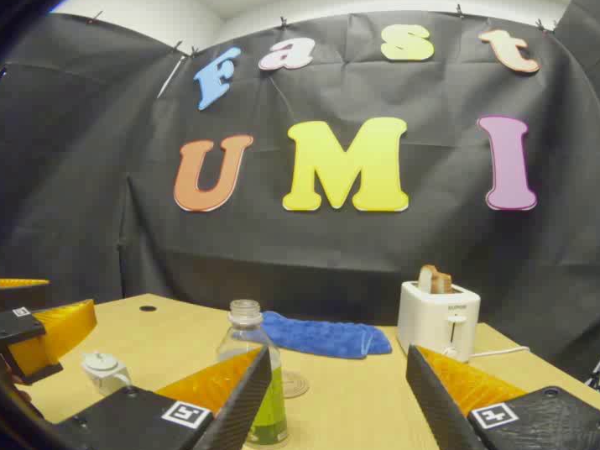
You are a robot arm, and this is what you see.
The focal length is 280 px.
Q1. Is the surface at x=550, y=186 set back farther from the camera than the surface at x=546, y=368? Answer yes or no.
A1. Yes

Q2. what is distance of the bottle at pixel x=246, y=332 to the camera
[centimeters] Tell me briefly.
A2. It's roughly 22.8 centimetres from the lens.

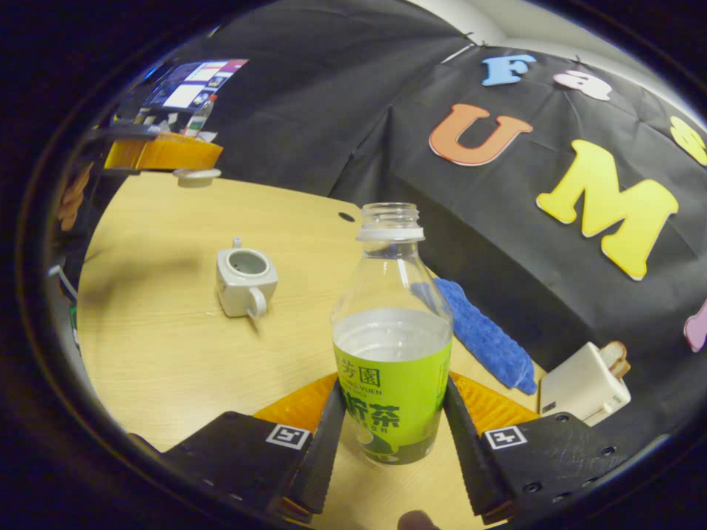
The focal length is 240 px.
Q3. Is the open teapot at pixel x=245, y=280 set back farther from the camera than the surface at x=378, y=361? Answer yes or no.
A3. Yes

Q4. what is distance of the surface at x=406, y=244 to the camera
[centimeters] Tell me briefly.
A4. It's roughly 10.5 centimetres from the lens.

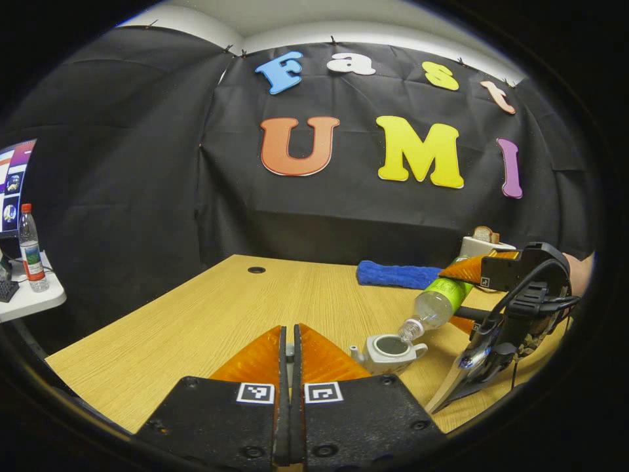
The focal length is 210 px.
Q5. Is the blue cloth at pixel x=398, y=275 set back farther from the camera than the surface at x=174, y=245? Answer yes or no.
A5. No

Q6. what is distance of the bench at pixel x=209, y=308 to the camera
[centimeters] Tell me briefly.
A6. It's roughly 34.0 centimetres from the lens.

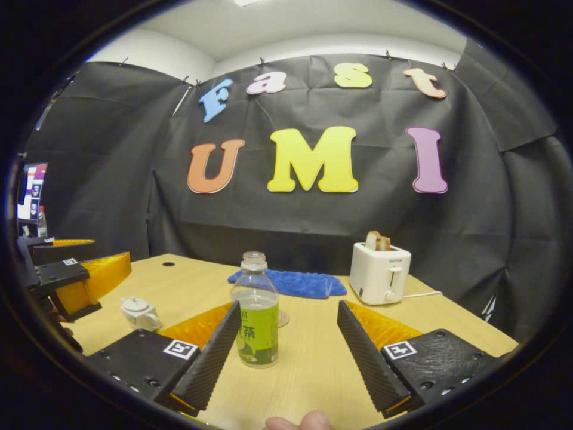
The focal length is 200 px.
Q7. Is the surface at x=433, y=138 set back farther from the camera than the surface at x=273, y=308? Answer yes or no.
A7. Yes

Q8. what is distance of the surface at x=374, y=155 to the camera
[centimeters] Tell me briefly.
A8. It's roughly 63.8 centimetres from the lens.

